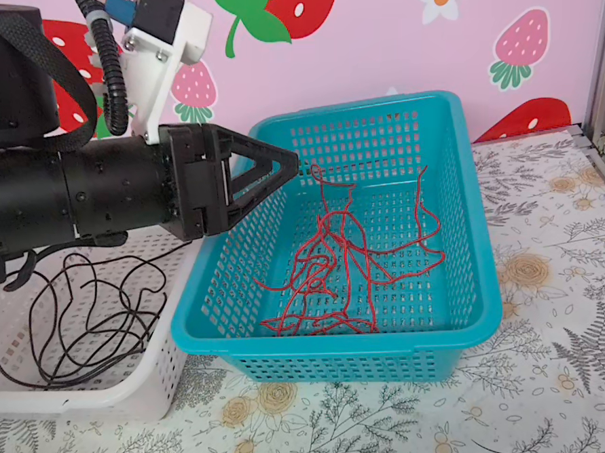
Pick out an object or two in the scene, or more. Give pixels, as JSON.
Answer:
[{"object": "black cable", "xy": [86, 323]}]

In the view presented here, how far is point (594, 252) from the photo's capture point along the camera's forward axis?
18.11 inches

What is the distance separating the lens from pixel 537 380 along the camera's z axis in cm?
38.0

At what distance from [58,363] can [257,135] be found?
0.344 metres

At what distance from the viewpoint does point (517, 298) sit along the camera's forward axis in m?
0.441

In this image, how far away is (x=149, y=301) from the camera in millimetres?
555

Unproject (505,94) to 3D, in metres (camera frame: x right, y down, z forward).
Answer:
(0.280, -0.169, 0.629)

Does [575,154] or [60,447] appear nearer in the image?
[60,447]

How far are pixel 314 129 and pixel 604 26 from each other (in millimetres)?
372

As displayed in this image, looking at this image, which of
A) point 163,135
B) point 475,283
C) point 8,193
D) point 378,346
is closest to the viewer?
point 8,193

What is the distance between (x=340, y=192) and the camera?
0.623 metres

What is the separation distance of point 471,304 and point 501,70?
384mm

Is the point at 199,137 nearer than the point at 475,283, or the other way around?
the point at 199,137

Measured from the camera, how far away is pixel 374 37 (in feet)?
1.962

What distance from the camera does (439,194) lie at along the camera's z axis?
0.537 m

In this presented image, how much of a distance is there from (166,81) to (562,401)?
37.6cm

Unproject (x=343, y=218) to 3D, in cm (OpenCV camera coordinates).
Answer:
(5.2, -1.0, 58.5)

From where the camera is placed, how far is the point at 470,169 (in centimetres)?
43.4
